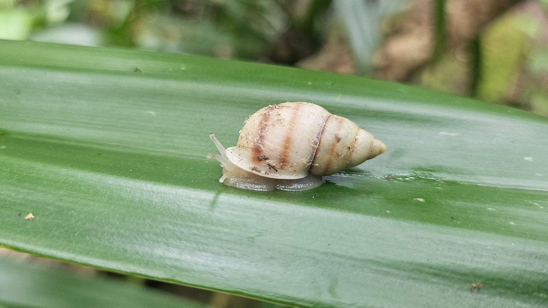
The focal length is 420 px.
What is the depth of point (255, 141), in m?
0.062
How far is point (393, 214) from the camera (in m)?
0.054
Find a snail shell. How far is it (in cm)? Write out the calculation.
Location: (294, 148)
Endpoints: (208, 156), (382, 143)
Apparent size = √((382 - 208)² + (156 - 143)²) = 174 px
True size ≈ 2.6 cm
Depth = focal length × true size / apparent size = 420 × 2.6 / 174 = 6.3 cm
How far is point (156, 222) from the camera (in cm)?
5.3
